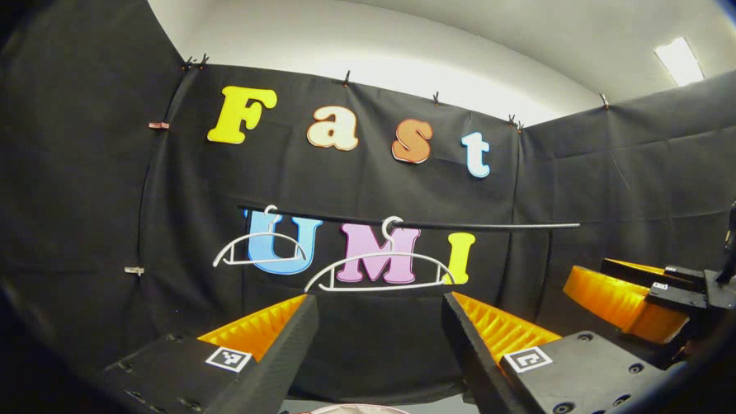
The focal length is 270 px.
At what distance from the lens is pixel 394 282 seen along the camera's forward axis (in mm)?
1161

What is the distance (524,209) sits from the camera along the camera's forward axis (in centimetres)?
108.4

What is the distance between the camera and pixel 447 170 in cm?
125.7

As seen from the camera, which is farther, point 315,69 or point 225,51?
point 225,51

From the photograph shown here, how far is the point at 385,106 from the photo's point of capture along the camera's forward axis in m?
1.233

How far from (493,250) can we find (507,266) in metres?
0.153

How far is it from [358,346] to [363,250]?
568 mm

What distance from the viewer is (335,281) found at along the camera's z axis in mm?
1097

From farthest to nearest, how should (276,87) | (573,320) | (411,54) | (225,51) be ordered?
(411,54) → (225,51) → (276,87) → (573,320)

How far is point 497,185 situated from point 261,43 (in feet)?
6.757

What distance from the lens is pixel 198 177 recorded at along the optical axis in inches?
38.94

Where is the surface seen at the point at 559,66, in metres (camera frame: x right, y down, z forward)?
(2.124, -1.687, 1.927)

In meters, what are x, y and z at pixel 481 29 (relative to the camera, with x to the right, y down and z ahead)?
(1.096, -1.922, 1.822)

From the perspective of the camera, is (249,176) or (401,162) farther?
(401,162)

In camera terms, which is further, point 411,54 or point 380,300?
point 411,54

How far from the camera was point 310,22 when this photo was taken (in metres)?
1.671

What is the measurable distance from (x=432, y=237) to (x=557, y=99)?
227.4 centimetres

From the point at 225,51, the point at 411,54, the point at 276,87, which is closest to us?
the point at 276,87

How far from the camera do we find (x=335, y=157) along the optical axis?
114.6 centimetres

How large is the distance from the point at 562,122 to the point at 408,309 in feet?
4.417

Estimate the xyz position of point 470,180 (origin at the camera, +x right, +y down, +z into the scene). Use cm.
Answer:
(52.8, -14.8, 127.7)

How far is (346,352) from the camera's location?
1.111 meters
